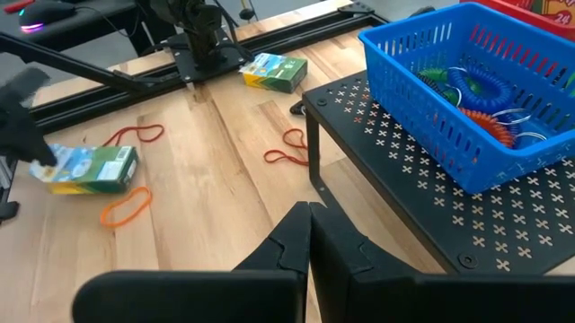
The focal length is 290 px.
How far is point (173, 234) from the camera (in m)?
0.353
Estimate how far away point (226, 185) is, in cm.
39.4
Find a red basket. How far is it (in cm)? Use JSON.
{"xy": [550, 26], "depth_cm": 21.4}
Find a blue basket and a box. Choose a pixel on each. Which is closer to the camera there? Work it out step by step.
Blue basket: pixel (464, 35), depth: about 25.6 cm
Box: pixel (94, 170), depth: about 39.7 cm
Compare the depths: 25.6 < 39.7
Closer: blue basket
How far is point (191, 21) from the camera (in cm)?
48.8
